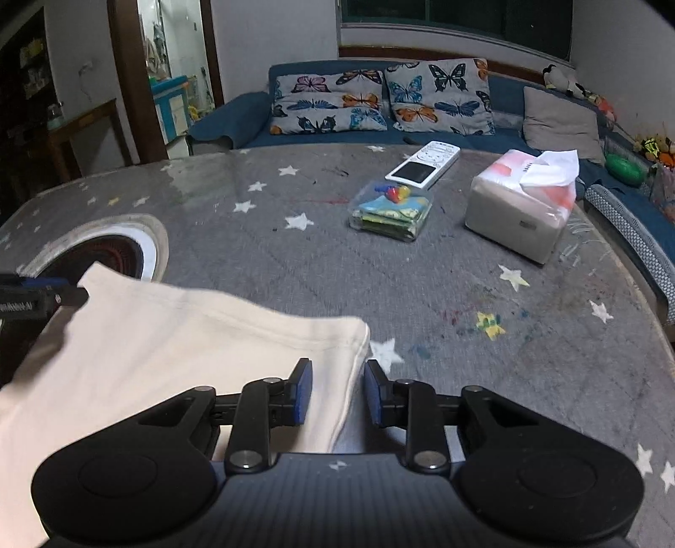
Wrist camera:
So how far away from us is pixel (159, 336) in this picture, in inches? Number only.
7.4
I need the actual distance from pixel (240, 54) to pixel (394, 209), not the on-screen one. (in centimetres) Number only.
201.2
